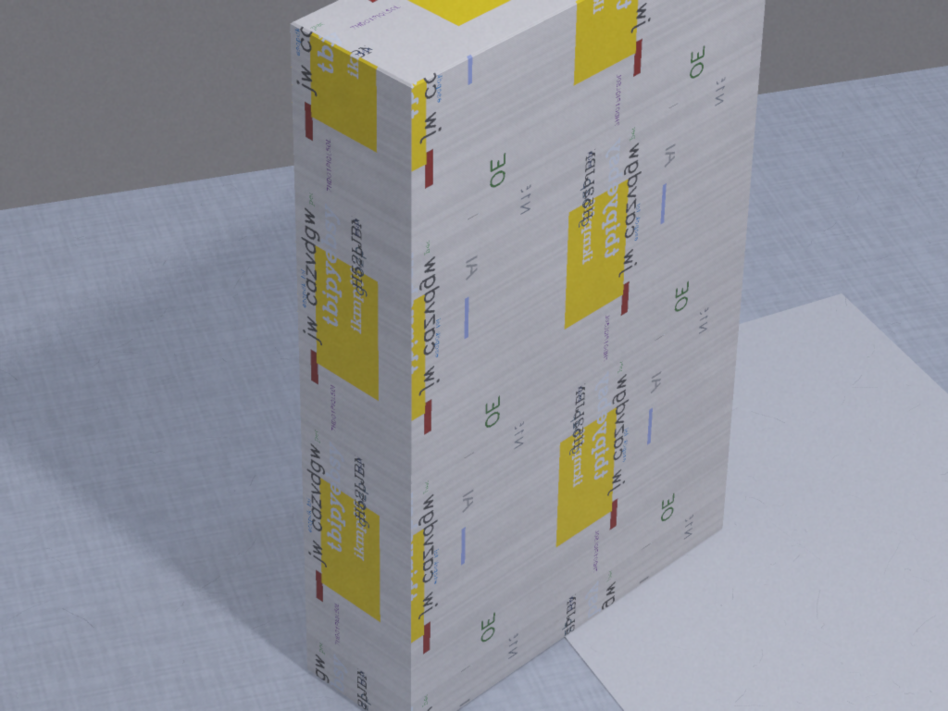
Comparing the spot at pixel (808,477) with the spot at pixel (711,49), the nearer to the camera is the spot at pixel (711,49).
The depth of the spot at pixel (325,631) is 117.1 cm.
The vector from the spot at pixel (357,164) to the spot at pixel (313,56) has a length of 4.0 cm.
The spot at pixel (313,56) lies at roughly 101.7 cm from the camera.
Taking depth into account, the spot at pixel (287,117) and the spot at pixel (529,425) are 208.0 cm apart.
